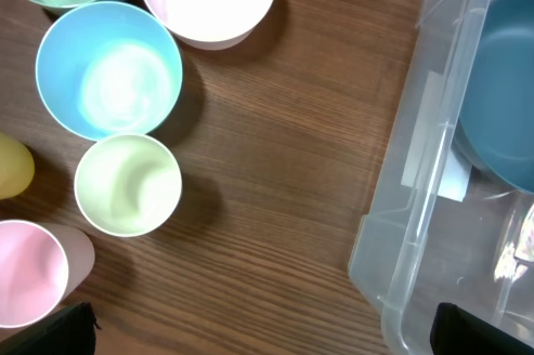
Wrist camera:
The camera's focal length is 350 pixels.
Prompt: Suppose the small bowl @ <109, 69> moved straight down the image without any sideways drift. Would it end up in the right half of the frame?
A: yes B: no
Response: B

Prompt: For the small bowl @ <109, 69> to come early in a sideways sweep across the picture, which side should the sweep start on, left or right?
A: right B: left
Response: B

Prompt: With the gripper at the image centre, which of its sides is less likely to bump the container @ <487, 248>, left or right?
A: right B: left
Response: B

